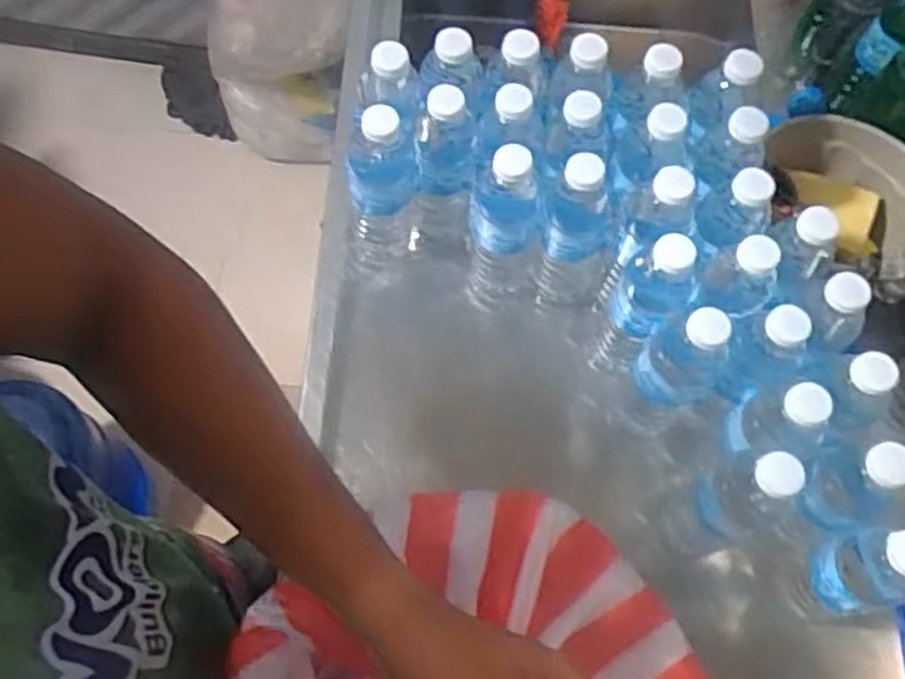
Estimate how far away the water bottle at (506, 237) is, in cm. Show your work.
Edge pixels: (506, 144), (499, 310)
Real size ≈ 15.3 cm
Size in the image = √((506 − 499)² + (310 − 144)²) = 166 px
Focal length ≈ 820 px
Depth = focal length × real size / size in the image = 820 × 15.3 / 166 = 75.6 cm
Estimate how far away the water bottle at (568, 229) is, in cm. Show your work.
Edge pixels: (585, 151), (567, 307)
Real size ≈ 14.5 cm
Size in the image = √((585 − 567)² + (307 − 151)²) = 157 px
Depth = focal length × real size / size in the image = 820 × 14.5 / 157 = 75.7 cm
